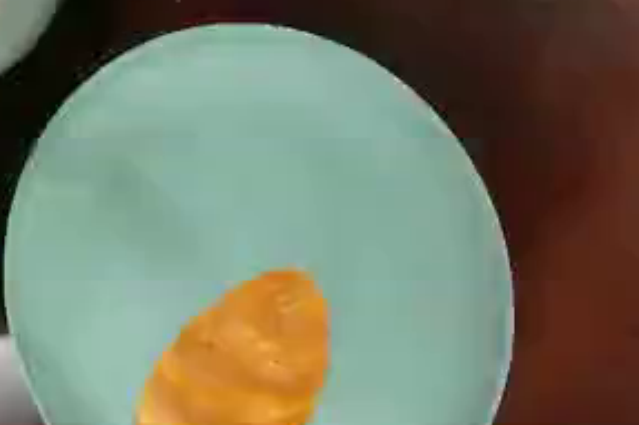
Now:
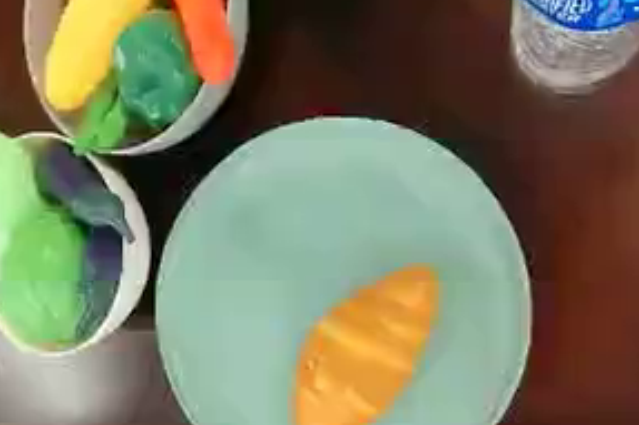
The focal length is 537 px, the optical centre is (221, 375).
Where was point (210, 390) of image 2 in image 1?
[89, 417]
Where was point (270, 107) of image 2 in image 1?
[129, 14]
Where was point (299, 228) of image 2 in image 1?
[184, 193]
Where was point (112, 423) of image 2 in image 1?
out of view
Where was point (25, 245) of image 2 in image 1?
out of view
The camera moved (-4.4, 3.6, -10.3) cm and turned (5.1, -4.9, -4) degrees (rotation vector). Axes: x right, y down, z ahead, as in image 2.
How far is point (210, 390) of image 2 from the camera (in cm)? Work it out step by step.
Same point in image 1: (89, 417)
Lens distortion: small
Without the rotation = (89, 417) rotated by (-5.1, 4.9, 4) degrees = (131, 457)
Parallax in x = 131 - 210 = -79 px
Pixels from centre = 131 - 221 = -90 px
Depth = (focal length · move right - pixels from centre · move ahead) / parallax = (537 · (-4.4) - (-90) · (-10.3)) / (-79) = (-2362.8 - 927) / (-79) = -3289.8 / (-79) = 41.6 cm
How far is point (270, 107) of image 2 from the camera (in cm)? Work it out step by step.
Same point in image 1: (129, 14)
Lens distortion: small
Without the rotation = (129, 14) rotated by (-5.1, 4.9, 4) degrees = (201, 79)
Parallax in x = 201 - 270 = -69 px
Pixels from centre = 201 - 221 = -20 px
Depth = (focal length · move right - pixels from centre · move ahead) / parallax = (537 · (-4.4) - (-20) · (-10.3)) / (-69) = (-2362.8 - 206) / (-69) = -2568.8 / (-69) = 37.2 cm
